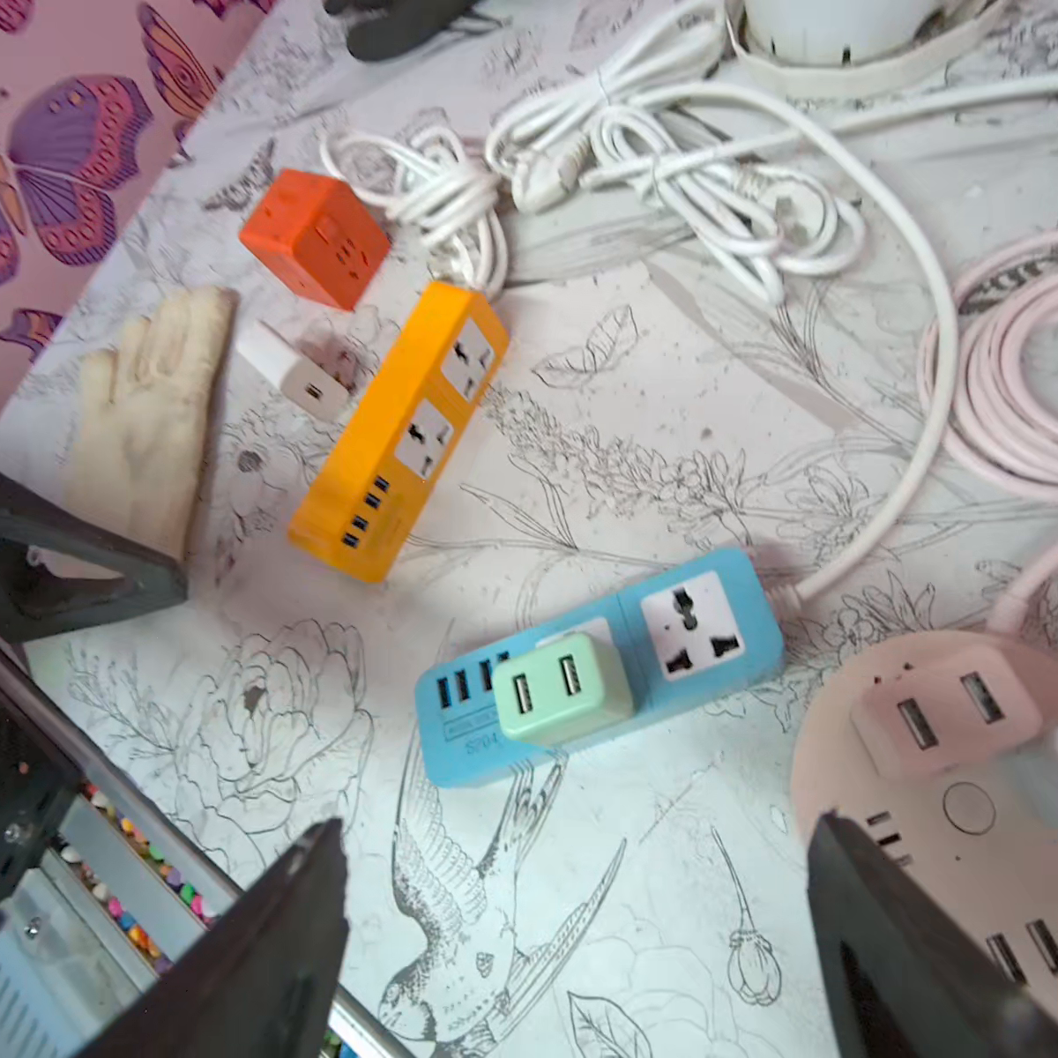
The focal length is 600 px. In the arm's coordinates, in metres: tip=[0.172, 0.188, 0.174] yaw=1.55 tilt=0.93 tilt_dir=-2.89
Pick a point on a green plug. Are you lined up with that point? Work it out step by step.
Green plug: pixel (559, 689)
Going straight down, the gripper lands at: (717, 826)
Gap right in the image ~ -0.041 m
Gap up in the image ~ 0.041 m
Image right, in the arm's axes = (cos(yaw), sin(yaw)) = (cos(1.55), sin(1.55)) = (0.021, 1.000)
Image up, in the arm's axes = (-sin(yaw), cos(yaw)) = (-1.000, 0.021)
Move = gap right * image right + gap up * image up = -0.041 * (0.021, 1.000) + 0.041 * (-1.000, 0.021) = (-0.042, -0.040) m
Goal = tip + move = (0.172, 0.188) + (-0.042, -0.040) = (0.130, 0.148) m
Length of the move = sqrt((-0.042)**2 + (-0.040)**2) = 0.058 m
Lined up (within 0.02 m)? 0.058 >= 0.02, so no
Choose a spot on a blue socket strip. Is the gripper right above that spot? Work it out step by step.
Blue socket strip: pixel (471, 755)
Going straight down, the gripper lands at: (717, 826)
Gap right in the image ~ -0.098 m
Gap up in the image ~ 0.024 m
Image right, in the arm's axes = (cos(yaw), sin(yaw)) = (cos(1.55), sin(1.55)) = (0.021, 1.000)
Image up, in the arm's axes = (-sin(yaw), cos(yaw)) = (-1.000, 0.021)
Move = gap right * image right + gap up * image up = -0.098 * (0.021, 1.000) + 0.024 * (-1.000, 0.021) = (-0.026, -0.097) m
Goal = tip + move = (0.172, 0.188) + (-0.026, -0.097) = (0.146, 0.091) m
Length of the move = sqrt((-0.026)**2 + (-0.097)**2) = 0.100 m
Lined up (within 0.02 m)? 0.100 >= 0.02, so no
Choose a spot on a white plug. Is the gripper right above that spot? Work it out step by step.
White plug: pixel (288, 368)
Going straight down, the gripper lands at: (717, 826)
Gap right in the image ~ -0.232 m
Gap up in the image ~ 0.230 m
Image right, in the arm's axes = (cos(yaw), sin(yaw)) = (cos(1.55), sin(1.55)) = (0.021, 1.000)
Image up, in the arm's axes = (-sin(yaw), cos(yaw)) = (-1.000, 0.021)
Move = gap right * image right + gap up * image up = -0.232 * (0.021, 1.000) + 0.230 * (-1.000, 0.021) = (-0.235, -0.227) m
Goal = tip + move = (0.172, 0.188) + (-0.235, -0.227) = (-0.063, -0.039) m
Length of the move = sqrt((-0.235)**2 + (-0.227)**2) = 0.327 m
Lined up (within 0.02 m)? 0.327 >= 0.02, so no
